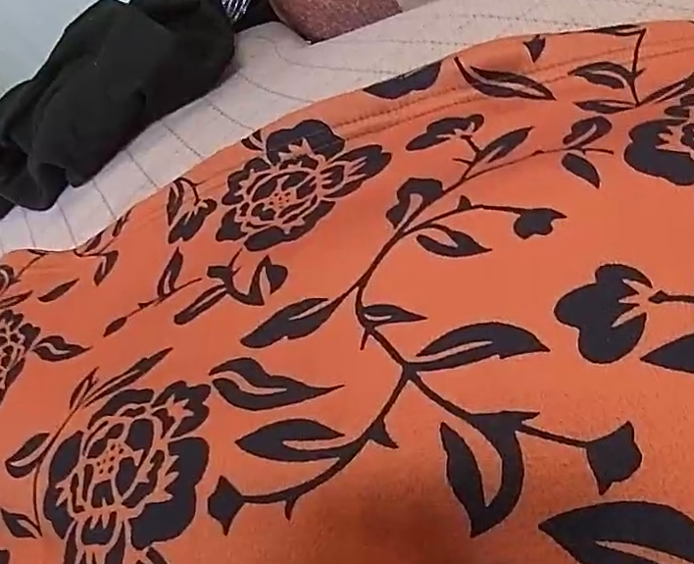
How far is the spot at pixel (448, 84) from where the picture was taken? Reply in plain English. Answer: The distance from the camera to the spot at pixel (448, 84) is 217 mm.
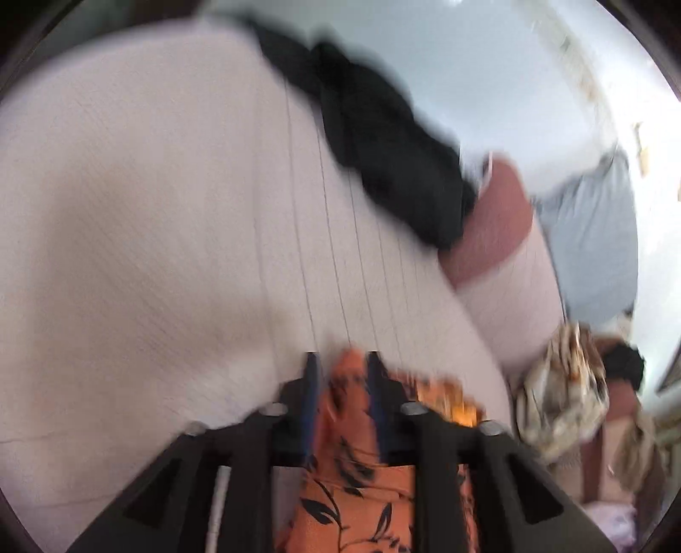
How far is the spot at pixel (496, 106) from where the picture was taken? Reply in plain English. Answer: The distance from the camera to the spot at pixel (496, 106) is 429 mm.
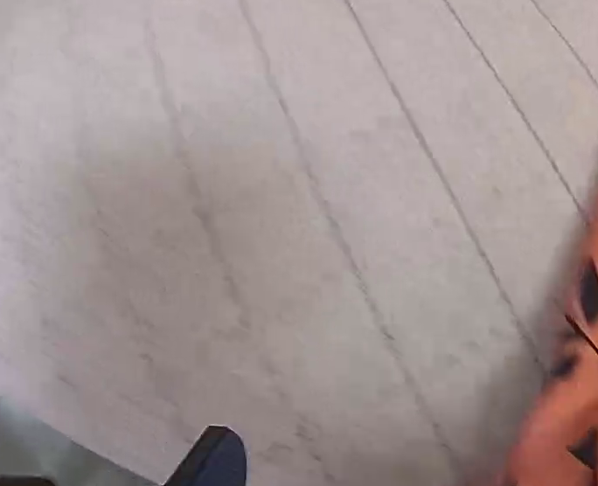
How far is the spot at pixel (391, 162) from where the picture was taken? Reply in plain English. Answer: The distance from the camera to the spot at pixel (391, 162) is 167 mm.
